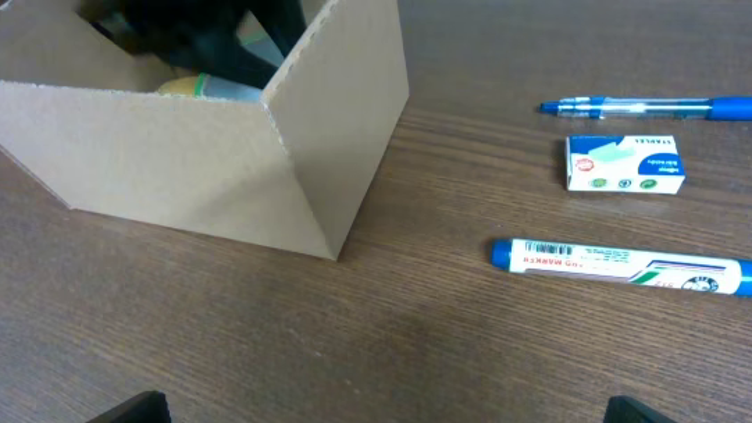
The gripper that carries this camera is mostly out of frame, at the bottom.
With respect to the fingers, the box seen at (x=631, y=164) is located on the right.
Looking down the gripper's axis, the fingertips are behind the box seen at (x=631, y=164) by 15 cm.
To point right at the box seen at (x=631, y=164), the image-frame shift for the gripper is up.
